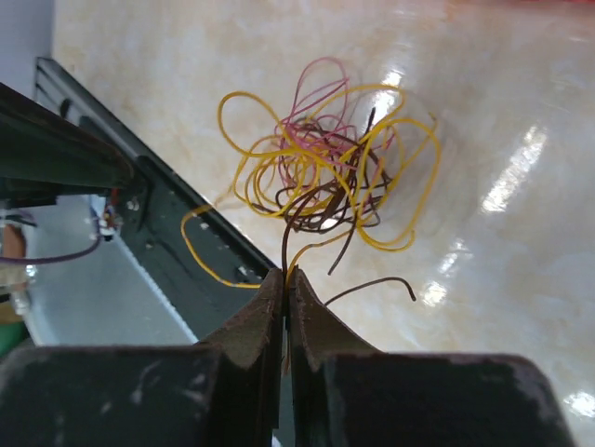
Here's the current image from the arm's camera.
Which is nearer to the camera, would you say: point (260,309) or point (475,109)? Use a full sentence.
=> Between point (260,309) and point (475,109), the one more in the foreground is point (260,309).
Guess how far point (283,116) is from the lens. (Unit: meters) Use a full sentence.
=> Measured from the camera, point (283,116) is 0.280 m away.
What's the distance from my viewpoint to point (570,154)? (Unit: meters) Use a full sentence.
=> From the lens, point (570,154) is about 0.169 m away.
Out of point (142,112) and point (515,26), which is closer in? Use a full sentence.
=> Of point (142,112) and point (515,26), nearest the camera position is point (515,26).
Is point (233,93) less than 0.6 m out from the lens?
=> yep
